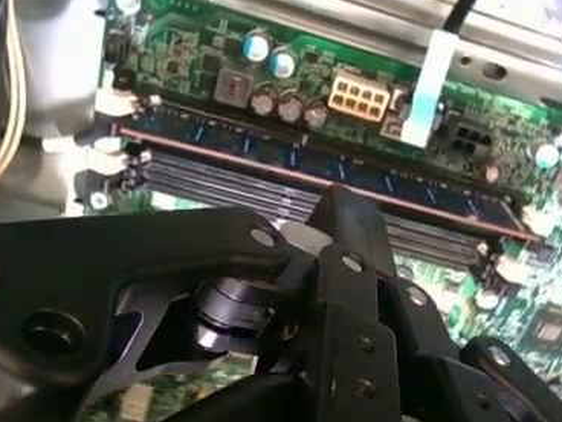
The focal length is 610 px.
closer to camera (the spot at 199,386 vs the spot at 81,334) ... spot at 81,334
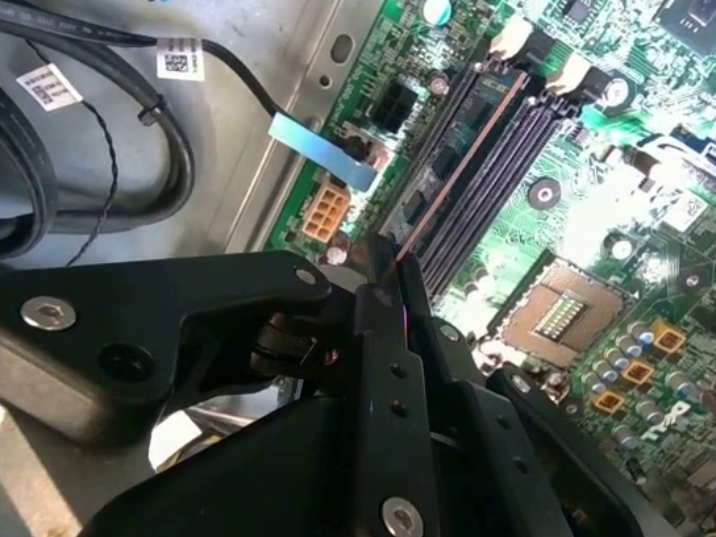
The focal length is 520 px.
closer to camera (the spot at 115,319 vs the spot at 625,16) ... spot at 115,319
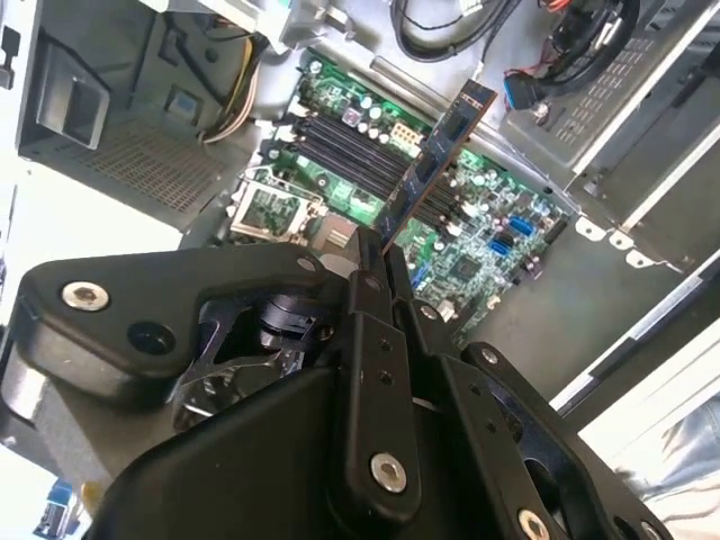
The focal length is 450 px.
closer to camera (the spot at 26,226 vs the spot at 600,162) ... spot at 26,226
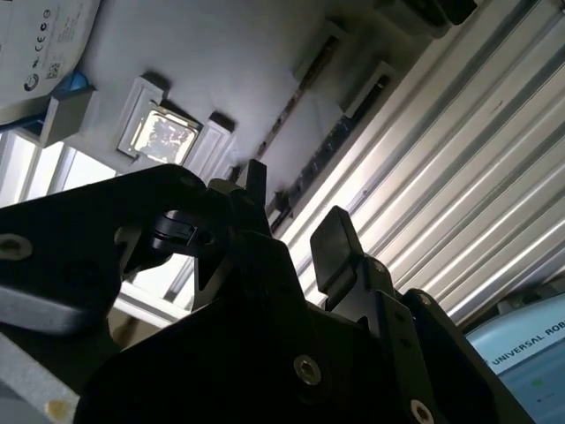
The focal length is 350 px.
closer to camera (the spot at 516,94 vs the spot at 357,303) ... spot at 357,303
